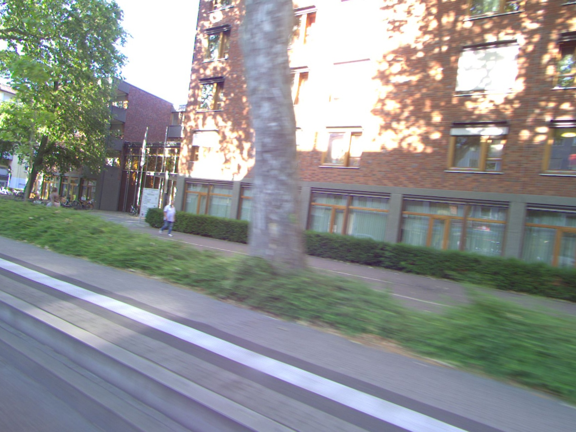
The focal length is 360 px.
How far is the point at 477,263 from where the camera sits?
40.7ft

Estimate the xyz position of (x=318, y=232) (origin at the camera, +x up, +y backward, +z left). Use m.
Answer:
(-0.73, -15.94, -1.34)

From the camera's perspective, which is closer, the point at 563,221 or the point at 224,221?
the point at 563,221

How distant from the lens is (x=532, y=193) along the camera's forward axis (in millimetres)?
13160

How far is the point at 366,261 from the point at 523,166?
6.73 metres

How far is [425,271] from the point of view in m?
13.1

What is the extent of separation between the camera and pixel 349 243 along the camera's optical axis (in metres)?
14.6

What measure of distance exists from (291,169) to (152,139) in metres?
40.4

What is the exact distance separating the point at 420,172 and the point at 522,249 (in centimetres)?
469

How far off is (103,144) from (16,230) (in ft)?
96.6

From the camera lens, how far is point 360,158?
654 inches

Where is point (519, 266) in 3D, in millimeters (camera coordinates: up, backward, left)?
(-1604, -11607, -7560)

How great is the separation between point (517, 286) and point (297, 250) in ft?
32.3

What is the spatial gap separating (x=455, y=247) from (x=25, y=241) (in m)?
14.6

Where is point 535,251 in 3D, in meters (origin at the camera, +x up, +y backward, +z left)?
(-1.27, -13.41, -9.32)

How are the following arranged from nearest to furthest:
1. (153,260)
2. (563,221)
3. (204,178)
(153,260) → (563,221) → (204,178)

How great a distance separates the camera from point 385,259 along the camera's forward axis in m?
13.9

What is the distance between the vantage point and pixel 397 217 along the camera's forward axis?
15.6 metres

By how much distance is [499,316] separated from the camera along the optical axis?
12.3 feet

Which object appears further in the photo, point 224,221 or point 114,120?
point 114,120

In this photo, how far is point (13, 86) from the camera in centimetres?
1006

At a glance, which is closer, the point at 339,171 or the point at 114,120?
the point at 339,171

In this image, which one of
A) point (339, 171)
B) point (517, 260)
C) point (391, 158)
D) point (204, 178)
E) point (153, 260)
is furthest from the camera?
point (204, 178)
